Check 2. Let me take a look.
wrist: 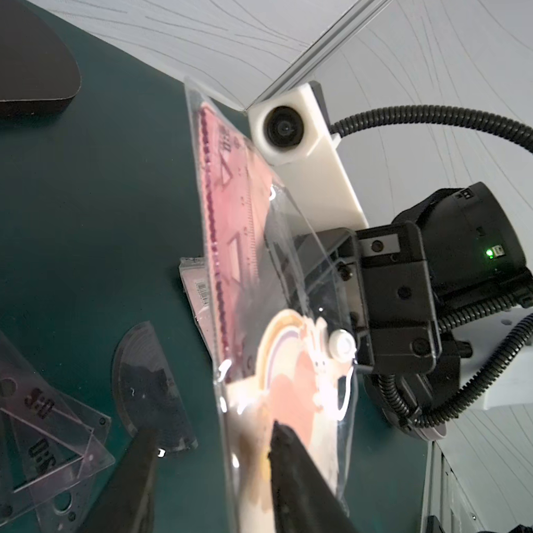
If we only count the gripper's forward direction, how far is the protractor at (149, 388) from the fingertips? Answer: The gripper's remaining advance to be level with the protractor at (149, 388) is 127 mm.
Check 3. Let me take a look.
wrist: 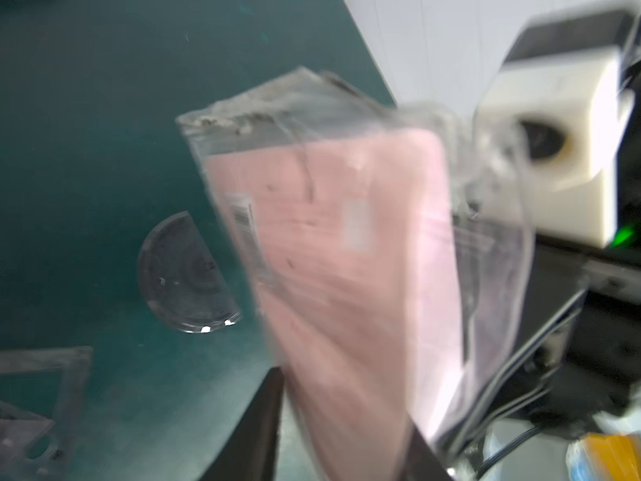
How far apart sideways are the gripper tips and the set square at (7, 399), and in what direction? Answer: Compared with the fingertips, the set square at (7, 399) sits off to the side by 169 mm left.
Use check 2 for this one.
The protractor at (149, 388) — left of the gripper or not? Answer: Yes
